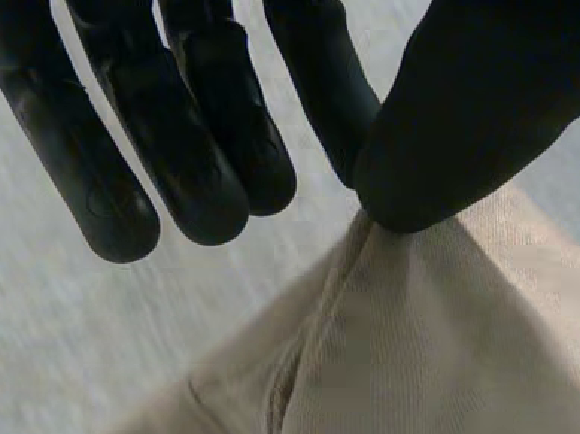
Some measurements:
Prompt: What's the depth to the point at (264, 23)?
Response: Approximately 73.6 centimeters.

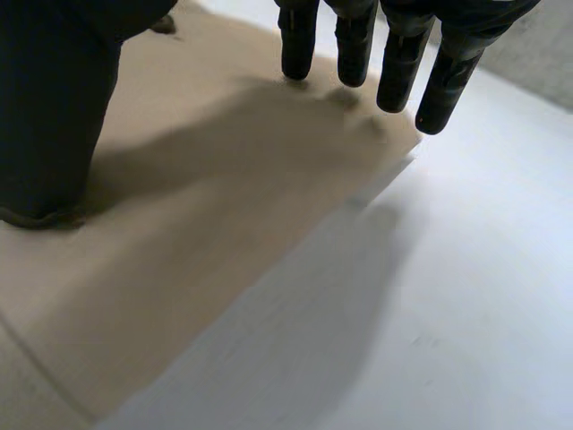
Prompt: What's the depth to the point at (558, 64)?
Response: Approximately 49.8 centimeters.

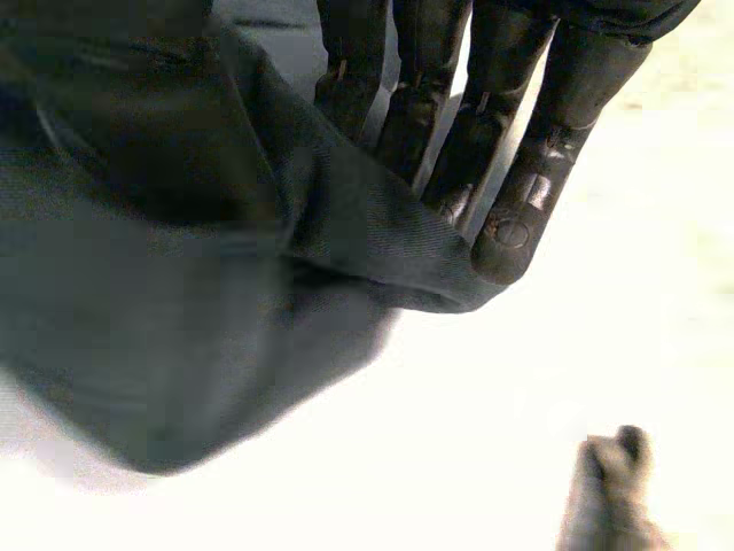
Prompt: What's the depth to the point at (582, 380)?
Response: Approximately 43.6 centimeters.

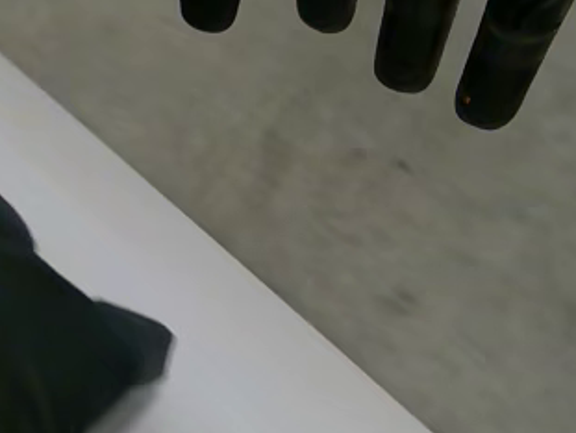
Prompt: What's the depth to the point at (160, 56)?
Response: Approximately 76.7 centimeters.

